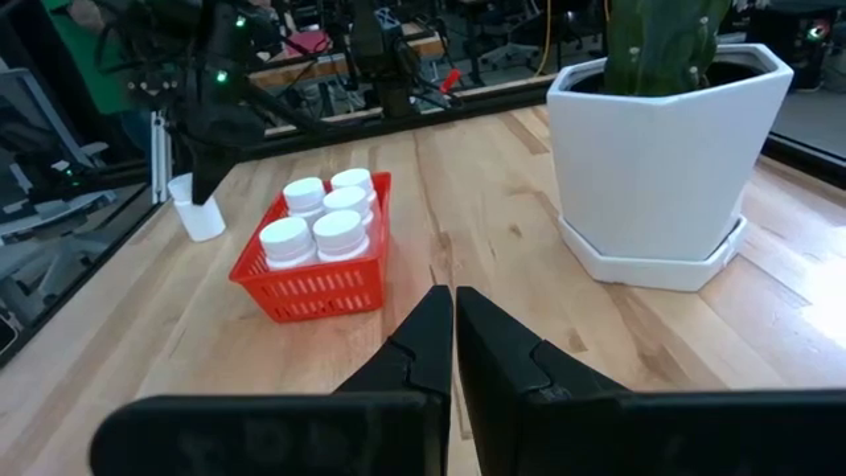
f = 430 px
For the basket seen at (324, 290) to end up where the white hexagonal pot seen at (656, 154) is, the camera-frame move is 21 cm right, 9 cm up and 7 cm back.
For the bottle seen at (341, 238) to get to the tall green cactus seen at (662, 31), it must be dragged across the image to the right.
Along the image's vertical axis, the white hexagonal pot seen at (656, 154) is displaced from the bottle seen at (341, 238) in this direction: up.
Considering only the image's vertical axis, the way the tall green cactus seen at (662, 31) lies from the basket seen at (324, 290) is up.
